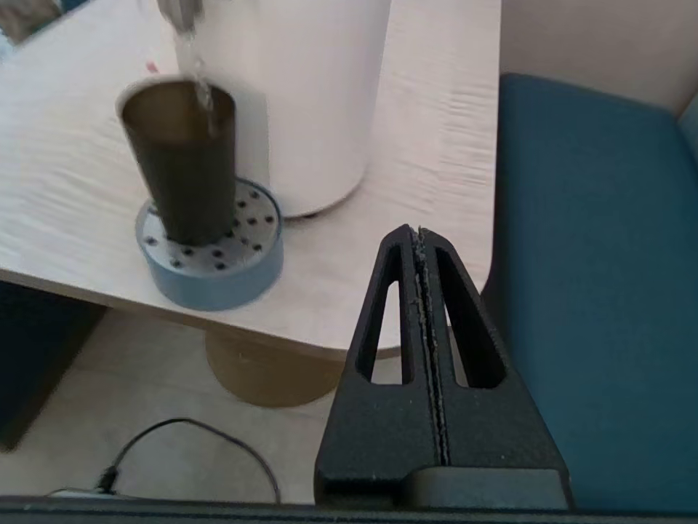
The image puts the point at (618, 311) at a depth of 83.2 cm.
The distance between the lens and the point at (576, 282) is 86.8 cm.
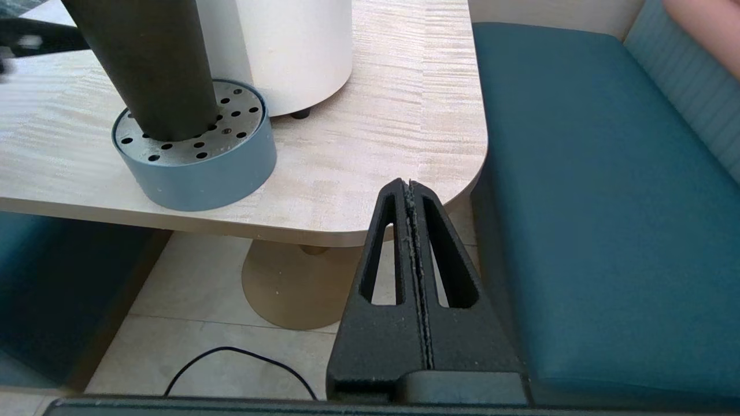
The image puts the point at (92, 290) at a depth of 84.0 cm.
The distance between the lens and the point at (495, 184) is 81.5 cm.
